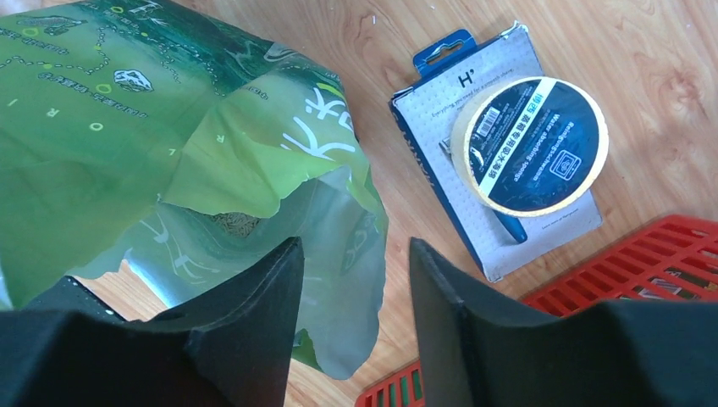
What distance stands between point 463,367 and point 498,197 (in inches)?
8.50

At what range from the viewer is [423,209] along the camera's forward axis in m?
0.35

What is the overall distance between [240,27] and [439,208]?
0.24 meters

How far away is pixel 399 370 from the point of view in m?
0.40

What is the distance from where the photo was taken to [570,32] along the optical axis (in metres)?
0.31

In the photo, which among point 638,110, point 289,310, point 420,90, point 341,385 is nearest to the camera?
point 289,310

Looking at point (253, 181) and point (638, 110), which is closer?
point (253, 181)

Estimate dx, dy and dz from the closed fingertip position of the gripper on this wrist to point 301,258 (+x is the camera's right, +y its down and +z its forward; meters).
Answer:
(-0.016, 0.005, -0.004)

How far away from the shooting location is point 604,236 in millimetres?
365

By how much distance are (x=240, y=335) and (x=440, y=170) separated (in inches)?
10.07

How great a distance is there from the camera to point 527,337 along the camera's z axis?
4.7 cm

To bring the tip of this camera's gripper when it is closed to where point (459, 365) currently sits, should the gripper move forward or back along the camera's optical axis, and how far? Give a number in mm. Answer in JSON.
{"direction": "back", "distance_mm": 71}

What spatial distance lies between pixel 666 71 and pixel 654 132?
54 mm

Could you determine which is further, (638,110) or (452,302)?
(638,110)

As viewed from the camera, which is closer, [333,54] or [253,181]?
[253,181]

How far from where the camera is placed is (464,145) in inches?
10.28

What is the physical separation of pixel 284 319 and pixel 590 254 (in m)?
0.37

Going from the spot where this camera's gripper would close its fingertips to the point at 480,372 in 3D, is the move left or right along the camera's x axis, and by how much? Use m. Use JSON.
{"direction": "right", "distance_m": 0.028}

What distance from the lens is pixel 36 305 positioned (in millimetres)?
360

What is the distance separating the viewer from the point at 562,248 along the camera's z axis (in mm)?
366

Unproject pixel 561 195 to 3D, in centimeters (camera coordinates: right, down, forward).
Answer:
(15.5, -0.4, 27.1)

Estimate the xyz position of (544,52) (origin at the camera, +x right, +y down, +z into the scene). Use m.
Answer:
(0.164, -0.129, 0.313)

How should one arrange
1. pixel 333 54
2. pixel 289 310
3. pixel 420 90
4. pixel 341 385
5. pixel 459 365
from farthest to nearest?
pixel 341 385
pixel 333 54
pixel 420 90
pixel 289 310
pixel 459 365

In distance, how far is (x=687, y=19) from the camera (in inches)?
12.19

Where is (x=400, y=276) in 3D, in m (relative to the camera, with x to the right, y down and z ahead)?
(0.045, 0.076, 0.370)

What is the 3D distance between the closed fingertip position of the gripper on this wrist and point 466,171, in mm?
156

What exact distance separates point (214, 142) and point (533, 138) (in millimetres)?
220
